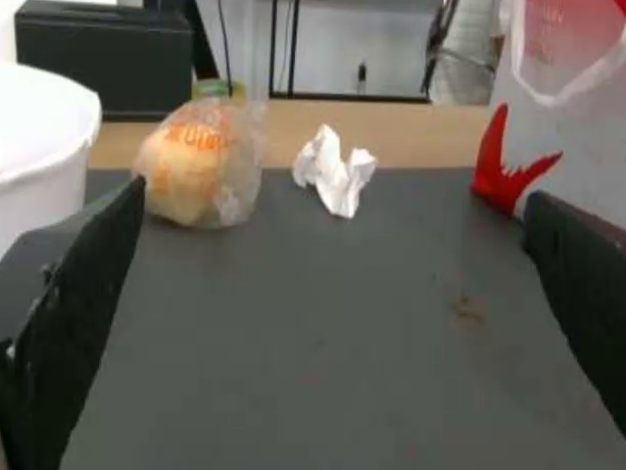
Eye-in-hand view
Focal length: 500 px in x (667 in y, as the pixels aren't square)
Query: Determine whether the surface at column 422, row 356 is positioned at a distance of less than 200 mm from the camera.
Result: No.
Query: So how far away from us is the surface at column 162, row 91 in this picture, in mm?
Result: It's roughly 616 mm from the lens.
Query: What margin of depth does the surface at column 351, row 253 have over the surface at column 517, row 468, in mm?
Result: 152 mm farther.
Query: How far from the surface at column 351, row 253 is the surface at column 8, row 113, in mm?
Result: Close to 273 mm.
